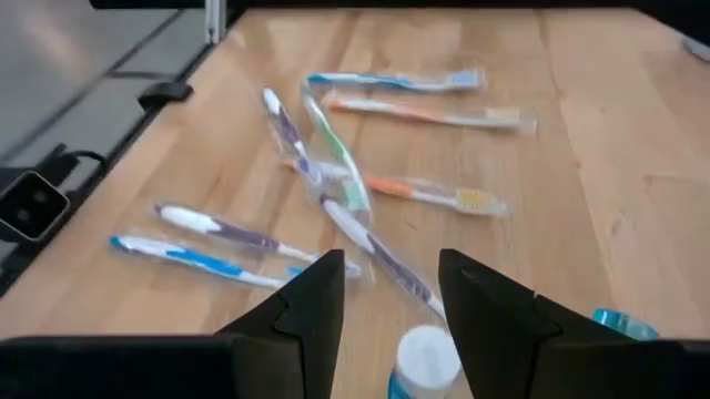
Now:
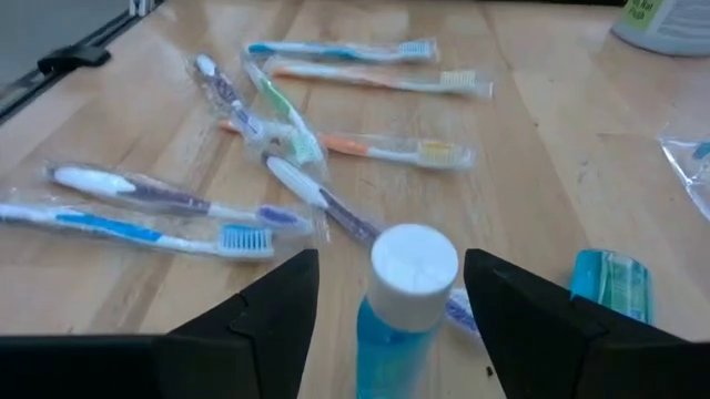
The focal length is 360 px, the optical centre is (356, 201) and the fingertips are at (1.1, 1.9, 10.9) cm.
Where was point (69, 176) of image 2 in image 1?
[171, 215]
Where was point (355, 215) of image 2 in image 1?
[397, 261]
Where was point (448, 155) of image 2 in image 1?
[486, 200]
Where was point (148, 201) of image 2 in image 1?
[230, 240]
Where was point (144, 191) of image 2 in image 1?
[227, 231]
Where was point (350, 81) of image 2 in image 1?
[398, 116]
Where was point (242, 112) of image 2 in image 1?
[303, 158]
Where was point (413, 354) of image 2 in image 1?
out of view
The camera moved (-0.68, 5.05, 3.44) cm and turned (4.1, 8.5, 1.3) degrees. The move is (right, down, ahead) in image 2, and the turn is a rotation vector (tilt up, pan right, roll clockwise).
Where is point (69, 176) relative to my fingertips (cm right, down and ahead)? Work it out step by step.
In image 1: (171, 215)
Lens distortion: small
Without the rotation = (171, 215) rotated by (-4.1, -8.5, -1.3) degrees = (97, 249)
Disparity in y = 249 - 176 = 73 px
Pixels from centre = 249 - 201 = 48 px
Depth = (focal length * move down - pixels from centre * move ahead) / disparity = (360 * 5.05 - 48 * 3.44) / 73 = (1818 - 165.12) / 73 = 1652.88 / 73 = 22.6 cm
Right of the camera ≈ -18.3 cm
Down from the camera ≈ -1.6 cm
Offset = (right, down, depth) - fingertips = (-18.3, -1.6, 22.6) - (1.1, 1.9, 10.9) = (-19.4, -3.5, 11.7) cm
Between the fingers? no
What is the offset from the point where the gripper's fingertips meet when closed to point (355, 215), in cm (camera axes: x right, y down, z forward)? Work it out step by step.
In image 1: (397, 261)
Lens distortion: small
Without the rotation = (397, 261) rotated by (-4.1, -8.5, -1.3) degrees = (345, 287)
Disparity in y = 287 - 215 = 72 px
Pixels from centre = 287 - 201 = 86 px
Depth = (focal length * move down - pixels from centre * move ahead) / disparity = (360 * 5.05 - 86 * 3.44) / 72 = (1818 - 295.84) / 72 = 1522.16 / 72 = 21.1 cm
Right of the camera = (x - centre x) * depth / focal length = (355 - 356) * 21.1 / 360 = -0.1 cm
Down from the camera = (y - centre y) * depth / focal length = (215 - 201) * 21.1 / 360 = 0.8 cm
Offset = (right, down, depth) - fingertips = (-0.1, 0.8, 21.1) - (1.1, 1.9, 10.9) = (-1.2, -1.1, 10.2) cm
Between the fingers? no
